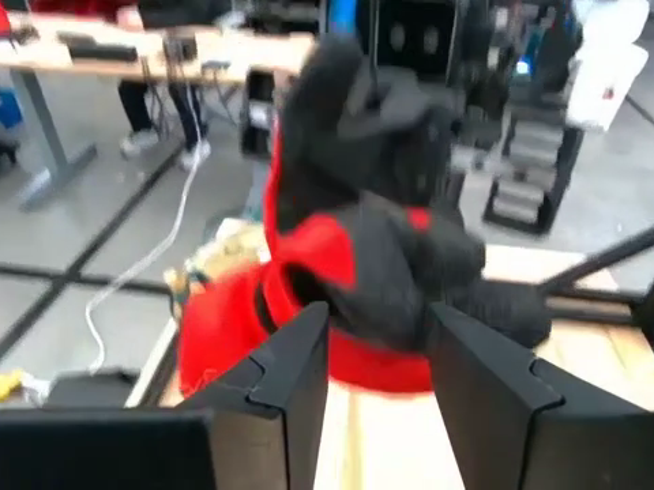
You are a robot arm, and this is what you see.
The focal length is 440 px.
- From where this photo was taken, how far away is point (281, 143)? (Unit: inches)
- 6.4 in
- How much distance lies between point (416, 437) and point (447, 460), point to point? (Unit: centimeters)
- 4.6 cm
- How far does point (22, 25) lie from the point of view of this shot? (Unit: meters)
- 2.184 m
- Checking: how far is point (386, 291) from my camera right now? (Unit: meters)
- 0.119 m
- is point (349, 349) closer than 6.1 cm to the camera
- no
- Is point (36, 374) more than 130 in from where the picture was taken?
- no
